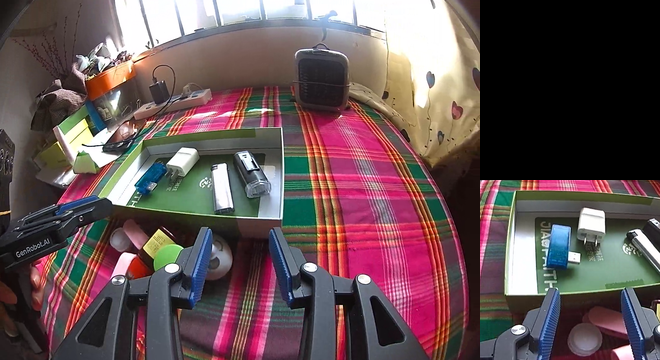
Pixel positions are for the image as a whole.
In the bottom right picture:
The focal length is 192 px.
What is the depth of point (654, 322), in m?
0.083
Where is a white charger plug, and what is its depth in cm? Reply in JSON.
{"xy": [591, 225], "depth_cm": 23.1}
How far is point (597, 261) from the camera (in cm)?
21.9
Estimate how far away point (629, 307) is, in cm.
9.8
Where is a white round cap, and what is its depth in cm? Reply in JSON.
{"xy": [585, 339], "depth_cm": 14.2}
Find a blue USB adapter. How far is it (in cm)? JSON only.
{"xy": [560, 247], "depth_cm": 20.2}
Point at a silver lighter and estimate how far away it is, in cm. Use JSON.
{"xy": [649, 254], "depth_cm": 23.1}
